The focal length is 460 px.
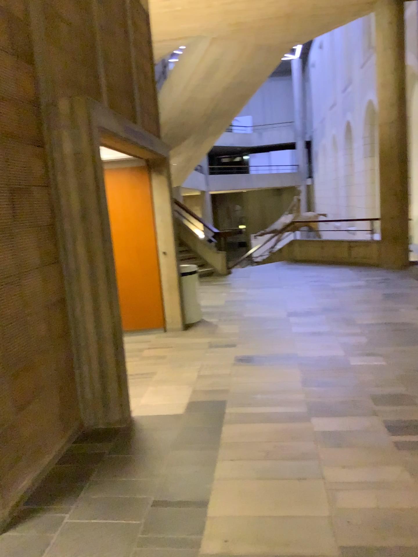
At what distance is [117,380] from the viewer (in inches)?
131

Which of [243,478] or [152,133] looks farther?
[152,133]

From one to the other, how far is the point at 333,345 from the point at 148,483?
260 cm

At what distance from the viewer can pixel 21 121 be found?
2.70 metres

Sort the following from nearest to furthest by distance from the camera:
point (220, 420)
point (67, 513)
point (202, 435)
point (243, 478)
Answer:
point (67, 513), point (243, 478), point (202, 435), point (220, 420)

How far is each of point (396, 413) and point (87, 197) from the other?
2.54m

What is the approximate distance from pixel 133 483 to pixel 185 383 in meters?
1.46

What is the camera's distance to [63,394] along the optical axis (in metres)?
3.05

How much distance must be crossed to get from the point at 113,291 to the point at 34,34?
1695mm

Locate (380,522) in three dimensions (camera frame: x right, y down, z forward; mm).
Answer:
(794, 1148, 2131)

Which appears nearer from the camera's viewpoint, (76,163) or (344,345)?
(76,163)

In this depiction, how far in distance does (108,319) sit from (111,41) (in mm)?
2646

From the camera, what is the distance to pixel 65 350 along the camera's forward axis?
312 centimetres

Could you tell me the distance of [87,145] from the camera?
310 centimetres

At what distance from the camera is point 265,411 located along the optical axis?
3346 millimetres

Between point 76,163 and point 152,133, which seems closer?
point 76,163

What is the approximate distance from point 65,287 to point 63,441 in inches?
39.6

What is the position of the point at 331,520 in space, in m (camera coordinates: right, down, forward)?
(0.58, 1.16, 2.17)

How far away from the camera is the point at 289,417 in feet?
10.5

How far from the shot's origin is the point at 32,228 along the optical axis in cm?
277

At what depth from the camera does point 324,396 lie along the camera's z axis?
3512 millimetres

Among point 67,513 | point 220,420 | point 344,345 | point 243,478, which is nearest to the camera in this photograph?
point 67,513

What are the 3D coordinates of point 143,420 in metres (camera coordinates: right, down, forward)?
(-0.46, 1.06, 3.34)
